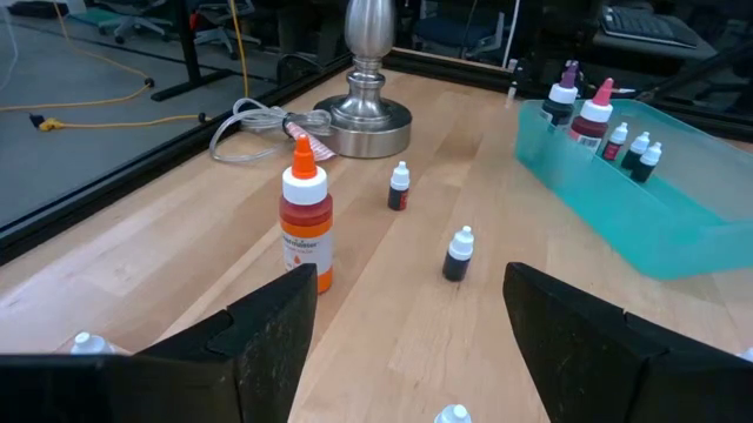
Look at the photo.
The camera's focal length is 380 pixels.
### If you number the objects in this photo along a horizontal line so that the orange-topped bottle at (304, 200) gets a smaller number than the pink-topped bottle at (590, 125), do you start counting from the left or right?
Left.

### To make 'the tiny bottle at (401, 174) is ___ the camera than the orange-topped bottle at (304, 200)' false, which would you put in the blank, farther from or closer to?
Closer to.

### If I tell someone standing where the camera is to look right of the tiny bottle at (401, 174) to find the pink-topped bottle at (590, 125), is that correct advice?
Yes.

